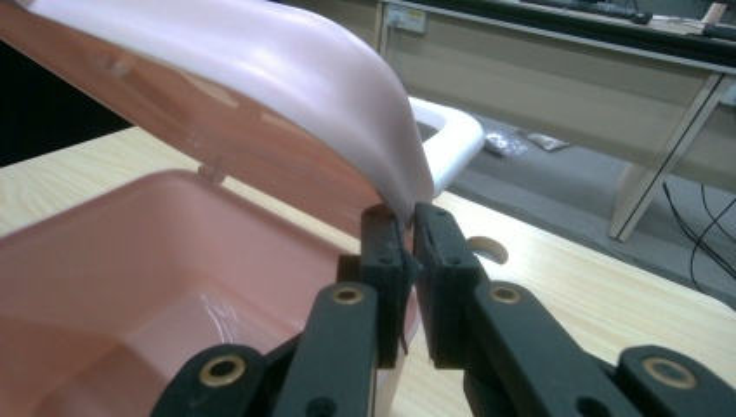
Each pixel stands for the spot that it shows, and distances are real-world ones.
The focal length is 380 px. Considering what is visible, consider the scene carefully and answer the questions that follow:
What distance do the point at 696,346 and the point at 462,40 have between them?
53.31 inches

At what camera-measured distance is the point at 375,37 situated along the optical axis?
5.343ft

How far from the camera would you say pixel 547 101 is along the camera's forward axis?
1.393 metres

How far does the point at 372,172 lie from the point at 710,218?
2.089 metres

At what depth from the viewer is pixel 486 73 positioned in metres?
1.463

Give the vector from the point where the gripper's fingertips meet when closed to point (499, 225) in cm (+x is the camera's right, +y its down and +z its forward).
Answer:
(15.5, 1.4, 35.6)

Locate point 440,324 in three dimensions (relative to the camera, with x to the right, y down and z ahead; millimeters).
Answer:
(15, 24, 77)

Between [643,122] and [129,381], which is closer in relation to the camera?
[129,381]

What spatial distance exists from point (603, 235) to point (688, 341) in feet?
4.275

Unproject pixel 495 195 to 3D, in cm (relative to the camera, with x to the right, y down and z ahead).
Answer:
(56.2, -5.6, 165.4)

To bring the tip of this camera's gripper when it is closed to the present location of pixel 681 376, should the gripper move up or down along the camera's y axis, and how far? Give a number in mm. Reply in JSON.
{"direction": "down", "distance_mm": 17}

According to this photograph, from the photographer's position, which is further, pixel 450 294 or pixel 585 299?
pixel 585 299

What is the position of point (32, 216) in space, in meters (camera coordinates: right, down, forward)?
(-0.361, 0.009, 0.404)

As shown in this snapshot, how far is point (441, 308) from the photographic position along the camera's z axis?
0.249ft

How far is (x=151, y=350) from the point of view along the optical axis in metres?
0.292

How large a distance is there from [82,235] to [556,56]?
1469 mm

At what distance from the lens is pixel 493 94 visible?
1488mm

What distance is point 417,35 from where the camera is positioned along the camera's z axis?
1545mm

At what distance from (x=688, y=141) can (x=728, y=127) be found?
0.095 meters

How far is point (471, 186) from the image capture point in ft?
5.567

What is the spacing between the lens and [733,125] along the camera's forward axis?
1.128 metres

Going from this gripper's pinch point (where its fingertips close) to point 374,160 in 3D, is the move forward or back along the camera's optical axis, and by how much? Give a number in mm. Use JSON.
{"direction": "back", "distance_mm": 20}

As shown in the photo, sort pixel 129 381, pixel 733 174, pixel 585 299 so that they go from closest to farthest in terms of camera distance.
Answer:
pixel 129 381
pixel 585 299
pixel 733 174

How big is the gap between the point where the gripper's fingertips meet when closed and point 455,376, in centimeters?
23.5

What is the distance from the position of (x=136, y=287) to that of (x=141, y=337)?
0.044 metres

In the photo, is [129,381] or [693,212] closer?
[129,381]

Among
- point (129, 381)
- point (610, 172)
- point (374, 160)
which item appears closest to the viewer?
point (374, 160)
